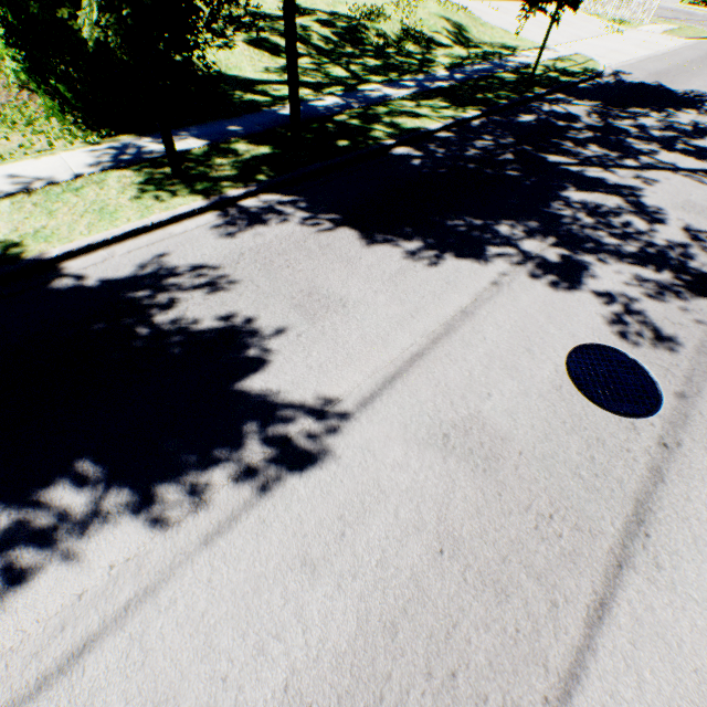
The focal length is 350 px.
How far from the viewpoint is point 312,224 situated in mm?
6160

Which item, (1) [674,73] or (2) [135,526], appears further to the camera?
(1) [674,73]

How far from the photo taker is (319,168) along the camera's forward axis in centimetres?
730

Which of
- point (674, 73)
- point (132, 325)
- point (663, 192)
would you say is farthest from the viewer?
point (674, 73)

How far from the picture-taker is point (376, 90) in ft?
34.9

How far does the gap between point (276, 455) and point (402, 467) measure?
128 centimetres

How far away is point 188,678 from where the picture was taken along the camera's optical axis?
2.51m

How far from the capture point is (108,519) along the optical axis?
3.10 meters

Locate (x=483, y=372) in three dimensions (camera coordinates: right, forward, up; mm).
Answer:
(1611, 4387, -240)

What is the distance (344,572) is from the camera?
2.98 metres

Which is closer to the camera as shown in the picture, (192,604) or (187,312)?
(192,604)

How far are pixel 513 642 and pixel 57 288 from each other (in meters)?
6.46

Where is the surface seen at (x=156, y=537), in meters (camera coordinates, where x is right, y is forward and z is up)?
(-1.70, 3.04, -1.58)

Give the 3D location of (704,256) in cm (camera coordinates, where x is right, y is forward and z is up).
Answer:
(627, 632, 173)

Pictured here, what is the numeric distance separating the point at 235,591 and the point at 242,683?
0.56 meters

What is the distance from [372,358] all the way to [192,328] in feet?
7.64

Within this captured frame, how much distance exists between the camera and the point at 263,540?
308cm

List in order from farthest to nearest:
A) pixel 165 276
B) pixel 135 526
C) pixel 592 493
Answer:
1. pixel 165 276
2. pixel 592 493
3. pixel 135 526

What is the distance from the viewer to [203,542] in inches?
120

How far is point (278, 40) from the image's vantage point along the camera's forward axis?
12125 mm

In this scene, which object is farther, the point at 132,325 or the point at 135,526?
the point at 132,325

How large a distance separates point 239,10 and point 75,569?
18.3 meters

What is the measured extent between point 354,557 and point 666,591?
2.73m
